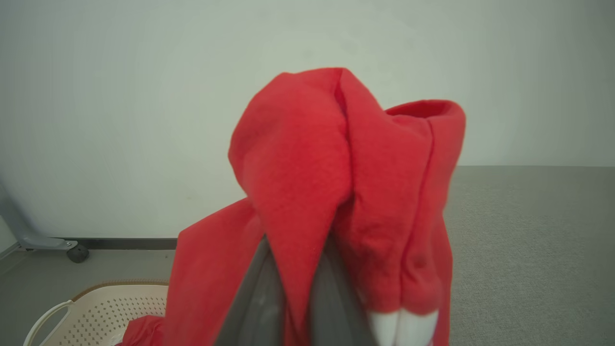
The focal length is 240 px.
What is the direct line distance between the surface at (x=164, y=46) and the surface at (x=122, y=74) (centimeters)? Around 13.9 centimeters.
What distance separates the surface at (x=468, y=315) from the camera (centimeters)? Around 24.8 centimeters.
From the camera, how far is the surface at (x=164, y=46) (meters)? Around 0.548 meters.
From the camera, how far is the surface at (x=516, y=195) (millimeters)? Around 429 millimeters.
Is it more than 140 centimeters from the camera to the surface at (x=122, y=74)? No.
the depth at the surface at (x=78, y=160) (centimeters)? Around 67.9 centimeters.
